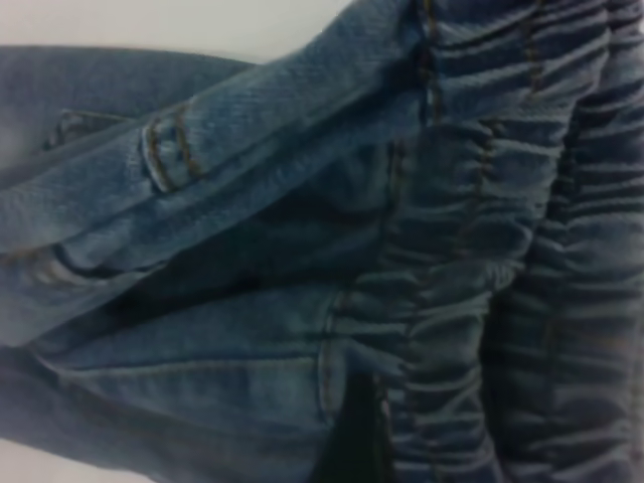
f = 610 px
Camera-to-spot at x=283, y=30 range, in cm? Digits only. 27
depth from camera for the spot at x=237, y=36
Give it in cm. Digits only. 28
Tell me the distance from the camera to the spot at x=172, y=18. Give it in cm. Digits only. 30
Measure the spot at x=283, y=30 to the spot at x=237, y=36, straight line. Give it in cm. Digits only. 2
